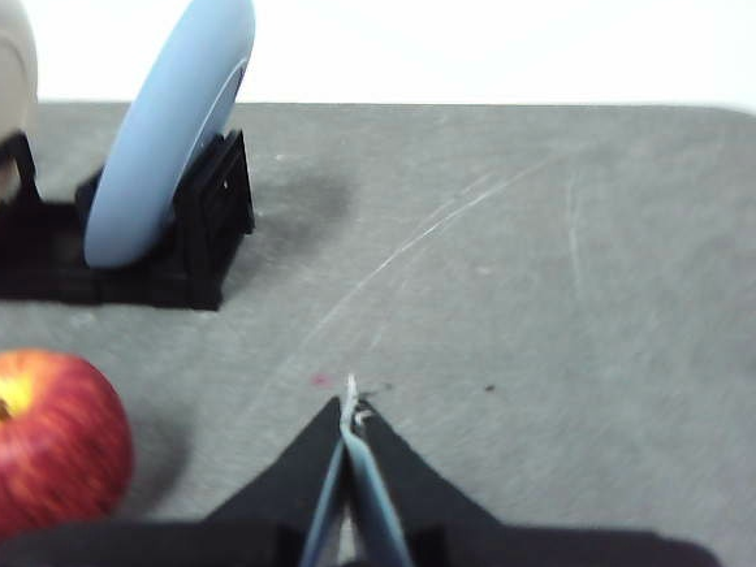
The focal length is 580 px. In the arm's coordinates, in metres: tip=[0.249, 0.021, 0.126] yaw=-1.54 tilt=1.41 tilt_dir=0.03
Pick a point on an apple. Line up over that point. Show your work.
Apple: at (29, 436)
Where the gripper would land: below the image
Error right in the image ≈ -0.112 m
Error up in the image ≈ 0.049 m
Image right, in the arm's axes = (cos(yaw), sin(yaw)) = (cos(-1.54), sin(-1.54)) = (0.031, -1.000)
Image up, in the arm's axes = (-sin(yaw), cos(yaw)) = (1.000, 0.031)
Move = error right × image right + error up × image up = -0.112 × (0.031, -1.000) + 0.049 × (1.000, 0.031) = (0.046, 0.114) m
Goal = tip + move = (0.249, 0.021) + (0.046, 0.114) = (0.295, 0.135) m
Distance to move = √(0.046² + 0.114²) = 0.123 m
Already lined up (within 0.02 m)? 0.123 ≥ 0.02, so no
